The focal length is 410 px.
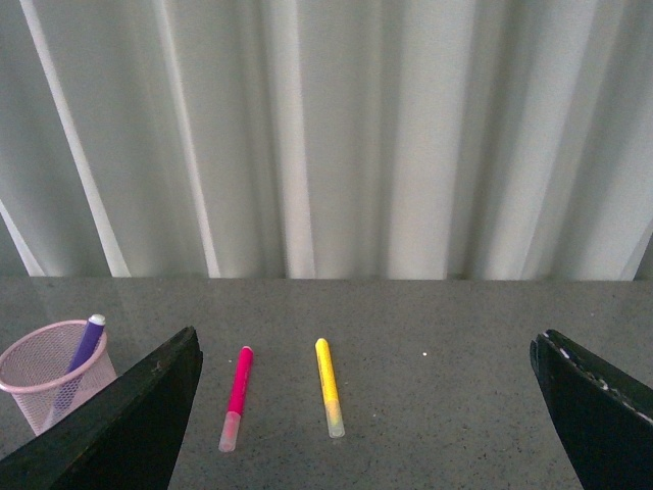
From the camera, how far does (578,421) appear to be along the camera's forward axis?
0.083 metres

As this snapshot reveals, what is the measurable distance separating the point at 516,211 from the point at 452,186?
0.102m

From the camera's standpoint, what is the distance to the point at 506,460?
1.225 ft

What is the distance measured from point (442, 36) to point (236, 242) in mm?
402

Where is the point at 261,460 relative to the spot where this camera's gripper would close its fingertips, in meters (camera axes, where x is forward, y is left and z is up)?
(0.280, 0.070, -0.177)

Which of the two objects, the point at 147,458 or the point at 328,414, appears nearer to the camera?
the point at 147,458

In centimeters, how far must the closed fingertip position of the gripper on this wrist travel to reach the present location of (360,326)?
45.5

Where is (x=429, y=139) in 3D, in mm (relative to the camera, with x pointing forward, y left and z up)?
(525, -131, 143)

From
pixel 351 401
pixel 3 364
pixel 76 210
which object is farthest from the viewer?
pixel 76 210

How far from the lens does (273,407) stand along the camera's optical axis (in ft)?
1.421

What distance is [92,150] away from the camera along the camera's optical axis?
547 millimetres

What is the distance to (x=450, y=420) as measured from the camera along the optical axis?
414mm

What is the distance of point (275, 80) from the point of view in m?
0.515

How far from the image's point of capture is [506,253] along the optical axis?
0.610 meters

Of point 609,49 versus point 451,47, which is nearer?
point 451,47

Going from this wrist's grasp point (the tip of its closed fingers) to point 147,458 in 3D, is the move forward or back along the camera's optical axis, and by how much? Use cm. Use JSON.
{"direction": "back", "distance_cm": 2.3}

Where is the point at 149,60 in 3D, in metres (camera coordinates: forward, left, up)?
(0.537, 0.237, 0.252)

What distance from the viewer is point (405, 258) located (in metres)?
0.631

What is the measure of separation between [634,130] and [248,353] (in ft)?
1.872

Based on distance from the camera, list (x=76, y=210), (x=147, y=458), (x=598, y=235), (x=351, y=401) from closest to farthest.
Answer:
(x=147, y=458), (x=351, y=401), (x=598, y=235), (x=76, y=210)

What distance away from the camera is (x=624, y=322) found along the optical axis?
54.1 centimetres

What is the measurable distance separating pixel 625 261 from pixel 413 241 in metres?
0.321

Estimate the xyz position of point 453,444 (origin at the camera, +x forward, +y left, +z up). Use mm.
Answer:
(390, -122, -188)

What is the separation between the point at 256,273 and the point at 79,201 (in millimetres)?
307

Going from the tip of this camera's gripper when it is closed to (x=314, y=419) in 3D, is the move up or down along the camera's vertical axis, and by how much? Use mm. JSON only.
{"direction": "down", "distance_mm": 153}

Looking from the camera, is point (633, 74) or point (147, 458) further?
point (633, 74)
